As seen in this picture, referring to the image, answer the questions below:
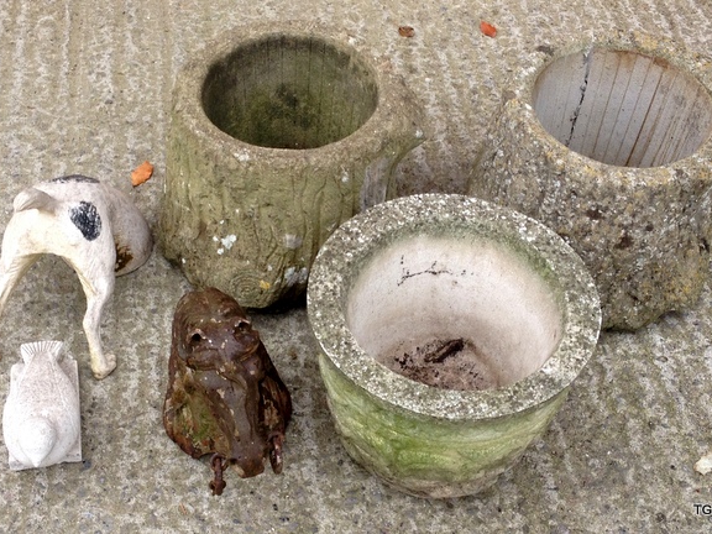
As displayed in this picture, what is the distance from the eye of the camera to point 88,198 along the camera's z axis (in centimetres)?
266

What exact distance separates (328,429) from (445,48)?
1987mm

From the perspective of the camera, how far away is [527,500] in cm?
257

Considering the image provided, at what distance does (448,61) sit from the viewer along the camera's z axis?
389 centimetres

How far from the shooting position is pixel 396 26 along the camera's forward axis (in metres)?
4.03

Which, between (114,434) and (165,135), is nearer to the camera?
(114,434)

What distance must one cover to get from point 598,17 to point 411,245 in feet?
7.30

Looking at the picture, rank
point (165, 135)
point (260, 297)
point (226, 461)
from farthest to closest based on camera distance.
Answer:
point (165, 135) → point (260, 297) → point (226, 461)

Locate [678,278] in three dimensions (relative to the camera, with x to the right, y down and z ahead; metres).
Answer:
(1.04, 0.04, 2.85)

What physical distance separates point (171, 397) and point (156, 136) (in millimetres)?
1321

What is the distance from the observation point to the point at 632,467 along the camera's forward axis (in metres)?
2.65

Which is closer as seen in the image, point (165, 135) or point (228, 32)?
point (228, 32)

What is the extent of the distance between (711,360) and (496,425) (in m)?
1.14

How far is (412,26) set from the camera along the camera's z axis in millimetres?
4039

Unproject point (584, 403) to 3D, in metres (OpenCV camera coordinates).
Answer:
(0.72, 0.43, 2.80)

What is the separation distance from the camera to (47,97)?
359cm

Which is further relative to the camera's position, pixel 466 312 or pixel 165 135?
pixel 165 135

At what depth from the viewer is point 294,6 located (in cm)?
407

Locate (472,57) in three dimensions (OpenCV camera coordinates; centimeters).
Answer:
(52, -93, 391)

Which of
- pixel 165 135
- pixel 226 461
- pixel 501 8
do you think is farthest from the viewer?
pixel 501 8

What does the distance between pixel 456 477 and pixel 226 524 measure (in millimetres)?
662

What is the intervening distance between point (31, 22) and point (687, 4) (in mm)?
3060

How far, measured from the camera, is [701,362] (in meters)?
2.90
